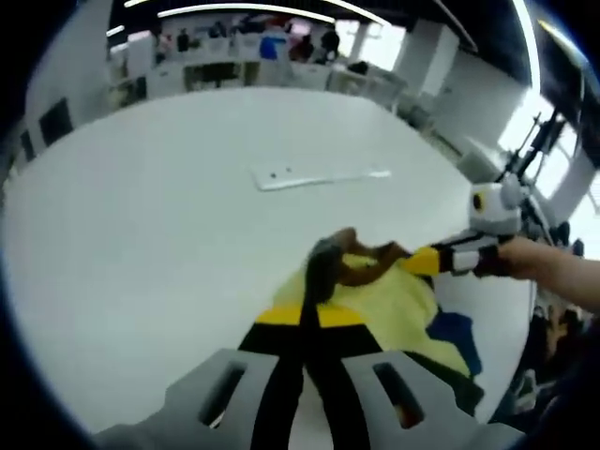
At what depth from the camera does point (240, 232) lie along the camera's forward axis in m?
0.239

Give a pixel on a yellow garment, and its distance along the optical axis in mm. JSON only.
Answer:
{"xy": [394, 305], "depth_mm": 184}

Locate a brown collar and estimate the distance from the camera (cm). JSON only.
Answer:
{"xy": [361, 270], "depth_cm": 20.4}

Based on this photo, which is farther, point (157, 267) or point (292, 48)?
point (292, 48)

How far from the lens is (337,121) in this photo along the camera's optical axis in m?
0.547

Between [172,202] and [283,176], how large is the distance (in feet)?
0.594

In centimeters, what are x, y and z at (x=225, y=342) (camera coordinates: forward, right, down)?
(15.4, -8.0, 12.0)

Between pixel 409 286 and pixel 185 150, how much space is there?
0.432 metres

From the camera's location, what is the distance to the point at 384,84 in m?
1.847

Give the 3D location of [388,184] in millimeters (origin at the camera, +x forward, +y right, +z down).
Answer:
(385, 166, -72)

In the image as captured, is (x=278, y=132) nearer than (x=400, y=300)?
No

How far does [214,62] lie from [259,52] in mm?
501

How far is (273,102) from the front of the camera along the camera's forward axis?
553 millimetres

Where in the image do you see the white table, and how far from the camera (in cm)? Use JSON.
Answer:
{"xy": [169, 216], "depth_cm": 22.6}

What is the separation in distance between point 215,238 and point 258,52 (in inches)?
86.82

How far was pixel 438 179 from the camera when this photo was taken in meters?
0.476

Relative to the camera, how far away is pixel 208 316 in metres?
0.166

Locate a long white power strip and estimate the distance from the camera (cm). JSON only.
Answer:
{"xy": [319, 175], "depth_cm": 34.6}

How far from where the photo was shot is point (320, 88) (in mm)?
1923

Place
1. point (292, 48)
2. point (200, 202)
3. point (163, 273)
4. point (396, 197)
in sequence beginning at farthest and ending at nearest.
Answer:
point (292, 48)
point (396, 197)
point (200, 202)
point (163, 273)

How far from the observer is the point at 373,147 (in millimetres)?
483
